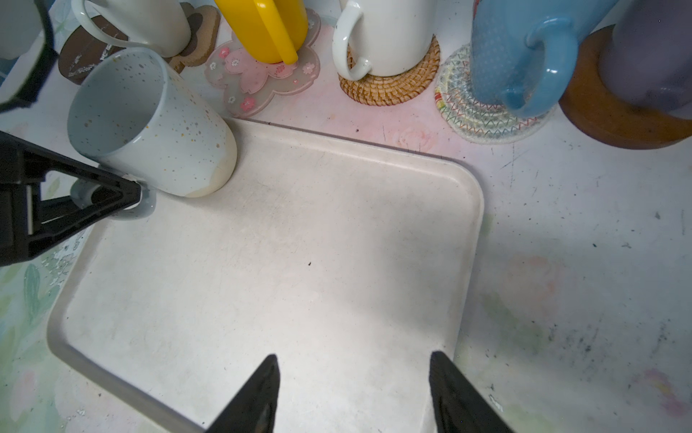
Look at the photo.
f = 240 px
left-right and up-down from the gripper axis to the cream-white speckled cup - 14.8 cm to the left, 7.0 cm up
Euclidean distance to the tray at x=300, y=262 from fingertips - 13.9 cm
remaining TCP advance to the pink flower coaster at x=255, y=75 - 27.7 cm
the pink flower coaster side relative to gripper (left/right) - left
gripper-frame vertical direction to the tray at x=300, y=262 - down
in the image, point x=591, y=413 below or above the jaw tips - below
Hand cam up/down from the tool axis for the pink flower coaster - up
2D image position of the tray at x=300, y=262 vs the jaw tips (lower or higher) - higher
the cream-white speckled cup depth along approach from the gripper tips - 12.6 cm
